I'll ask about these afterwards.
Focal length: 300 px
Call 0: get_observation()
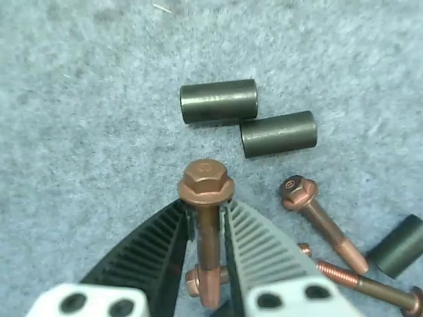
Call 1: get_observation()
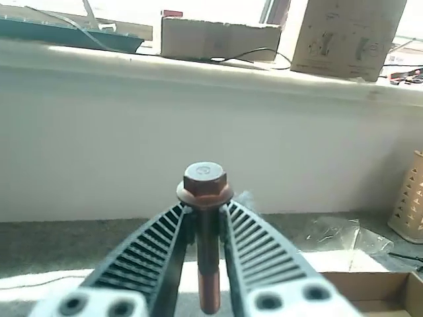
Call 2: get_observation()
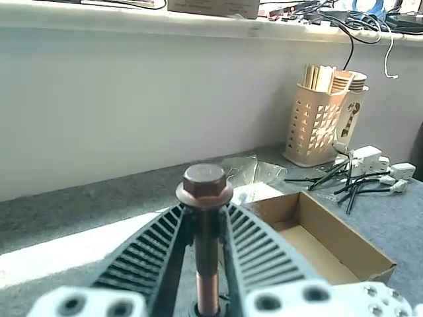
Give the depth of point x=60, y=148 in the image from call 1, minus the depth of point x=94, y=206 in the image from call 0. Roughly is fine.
283 millimeters.
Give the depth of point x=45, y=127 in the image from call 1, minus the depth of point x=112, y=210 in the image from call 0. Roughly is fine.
267 millimeters.
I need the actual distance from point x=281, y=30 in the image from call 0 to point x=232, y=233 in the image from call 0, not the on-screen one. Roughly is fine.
About 93 millimeters.
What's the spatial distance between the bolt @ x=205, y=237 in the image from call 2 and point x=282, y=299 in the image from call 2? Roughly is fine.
About 51 millimeters.
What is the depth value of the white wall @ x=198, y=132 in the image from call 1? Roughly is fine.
About 495 millimeters.
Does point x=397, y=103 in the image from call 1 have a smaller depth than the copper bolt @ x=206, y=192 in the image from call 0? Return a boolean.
False
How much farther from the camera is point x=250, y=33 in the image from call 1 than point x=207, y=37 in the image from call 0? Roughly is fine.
328 millimeters.
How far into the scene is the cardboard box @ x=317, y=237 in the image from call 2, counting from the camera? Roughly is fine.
About 414 millimeters.
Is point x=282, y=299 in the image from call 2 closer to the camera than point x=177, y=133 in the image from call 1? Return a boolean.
True
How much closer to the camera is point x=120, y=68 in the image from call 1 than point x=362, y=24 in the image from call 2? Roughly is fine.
275 millimeters.
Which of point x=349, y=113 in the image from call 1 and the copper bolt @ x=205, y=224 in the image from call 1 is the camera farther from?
Point x=349, y=113 in the image from call 1.
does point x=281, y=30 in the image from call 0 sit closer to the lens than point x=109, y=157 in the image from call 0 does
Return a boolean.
True
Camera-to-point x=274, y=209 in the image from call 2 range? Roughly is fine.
About 426 millimeters.
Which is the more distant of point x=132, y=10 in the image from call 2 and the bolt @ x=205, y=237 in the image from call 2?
Point x=132, y=10 in the image from call 2.
